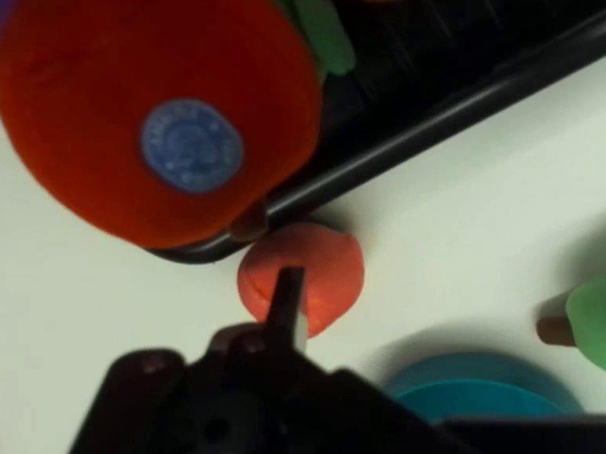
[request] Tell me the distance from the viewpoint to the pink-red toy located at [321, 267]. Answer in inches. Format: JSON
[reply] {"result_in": 9.0}
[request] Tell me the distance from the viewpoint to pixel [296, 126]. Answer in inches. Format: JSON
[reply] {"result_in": 5.7}
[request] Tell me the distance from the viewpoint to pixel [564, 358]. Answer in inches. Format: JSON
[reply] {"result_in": 10.2}
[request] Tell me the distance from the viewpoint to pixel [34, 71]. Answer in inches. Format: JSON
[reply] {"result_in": 5.1}
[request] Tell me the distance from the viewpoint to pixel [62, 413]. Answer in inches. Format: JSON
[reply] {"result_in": 14.4}
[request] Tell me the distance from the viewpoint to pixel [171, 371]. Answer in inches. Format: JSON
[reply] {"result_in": 4.3}
